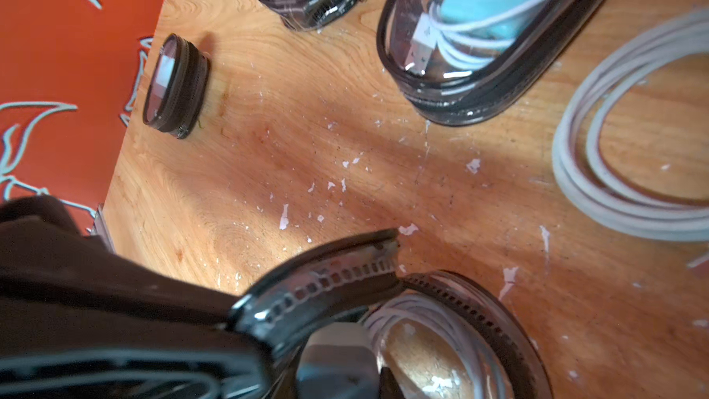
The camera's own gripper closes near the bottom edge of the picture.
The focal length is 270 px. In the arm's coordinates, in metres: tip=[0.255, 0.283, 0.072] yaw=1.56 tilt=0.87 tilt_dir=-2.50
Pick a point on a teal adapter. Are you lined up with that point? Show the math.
Teal adapter: at (337, 370)
Going straight down, the gripper lands at: (405, 351)
Offset right in the image ≈ 0.009 m, ignoring height (the point only appears left of the landing spot because of the viewpoint)
Offset up in the image ≈ 0.008 m, ignoring height (the point only appears below the landing spot because of the viewpoint)
Image right, in the arm's axes = (cos(yaw), sin(yaw)) = (cos(1.56), sin(1.56)) = (0.011, 1.000)
Image up, in the arm's axes = (-sin(yaw), cos(yaw)) = (-1.000, 0.011)
Move = offset right * image right + offset up * image up = 0.009 * (0.011, 1.000) + 0.008 * (-1.000, 0.011) = (-0.008, 0.009) m
Target = tip + move = (0.255, 0.283) + (-0.008, 0.009) = (0.247, 0.292) m
Length of the move = sqrt((-0.008)^2 + 0.009^2) = 0.012 m
Lined up (within 0.02 m)? 0.012 < 0.02, so yes
